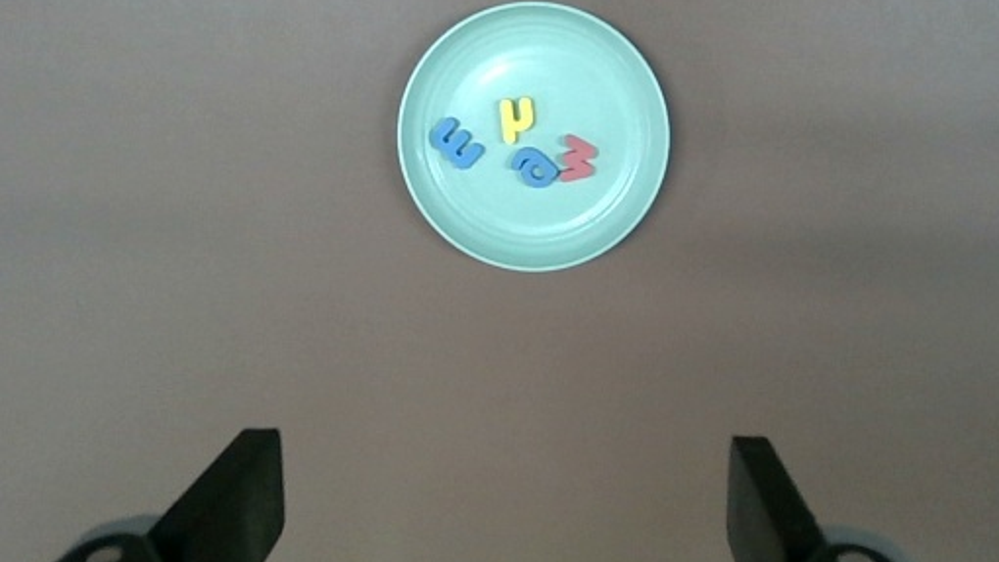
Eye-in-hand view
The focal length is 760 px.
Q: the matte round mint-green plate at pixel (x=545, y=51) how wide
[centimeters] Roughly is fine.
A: Roughly 20cm.
